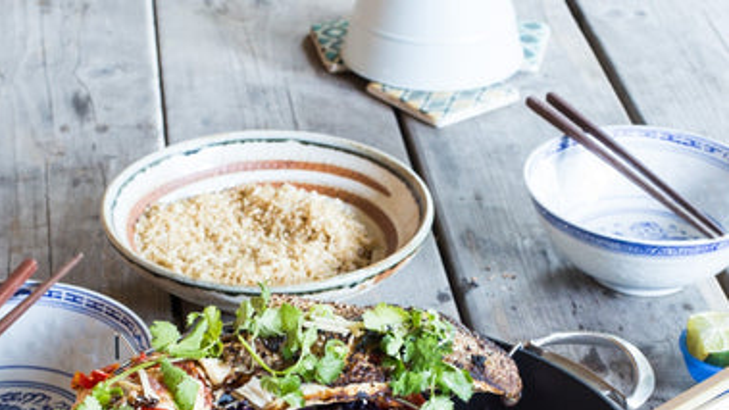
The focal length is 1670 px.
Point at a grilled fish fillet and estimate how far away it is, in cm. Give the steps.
Position in the image: (360, 362)
Edge pixels: (202, 366), (514, 362)
Span in pixels = √((514 − 202)² + (366 − 362)²) = 312 px
Physical span ≈ 15.5 cm
Distance from the camera = focal length × physical span / span in pixels = 1670 × 15.5 / 312 = 83.0 cm
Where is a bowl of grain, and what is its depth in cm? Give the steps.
Position in the image: (268, 216)
Edge pixels: (102, 220), (429, 212)
Span in pixels = √((429 − 102)² + (220 − 212)²) = 327 px
Physical span ≈ 20.7 cm
Distance from the camera = focal length × physical span / span in pixels = 1670 × 20.7 / 327 = 105.7 cm
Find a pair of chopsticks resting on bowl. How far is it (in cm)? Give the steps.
Position in the image: (620, 158)
Edge pixels: (529, 97), (722, 235)
Span in pixels = √((722 − 529)² + (235 − 97)²) = 237 px
Physical span ≈ 15.3 cm
Distance from the camera = focal length × physical span / span in pixels = 1670 × 15.3 / 237 = 107.8 cm
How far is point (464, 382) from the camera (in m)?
0.82
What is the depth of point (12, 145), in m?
1.21
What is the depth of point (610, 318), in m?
1.04
